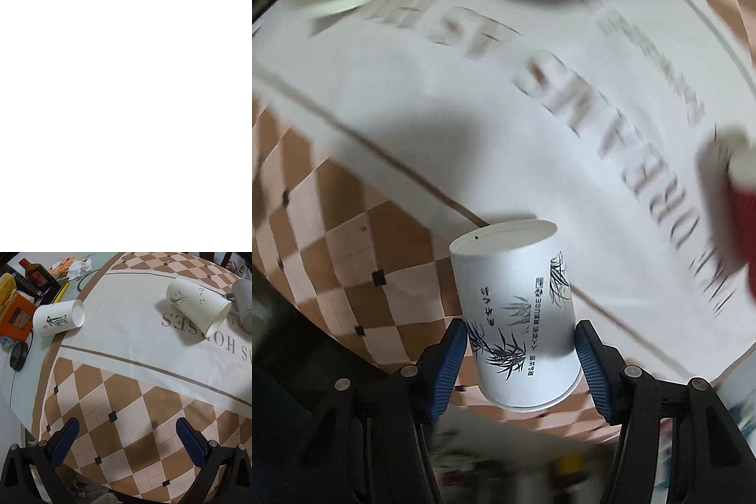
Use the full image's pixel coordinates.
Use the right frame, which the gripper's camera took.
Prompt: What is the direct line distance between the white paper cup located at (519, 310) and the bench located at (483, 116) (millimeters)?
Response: 116 millimeters

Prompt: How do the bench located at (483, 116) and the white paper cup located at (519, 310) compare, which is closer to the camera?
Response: the white paper cup

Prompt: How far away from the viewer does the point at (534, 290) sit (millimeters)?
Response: 99 millimeters

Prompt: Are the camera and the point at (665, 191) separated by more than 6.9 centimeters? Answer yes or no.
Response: yes

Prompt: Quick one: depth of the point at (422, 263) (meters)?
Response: 0.187 meters

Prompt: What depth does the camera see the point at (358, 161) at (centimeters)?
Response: 14.9 centimeters

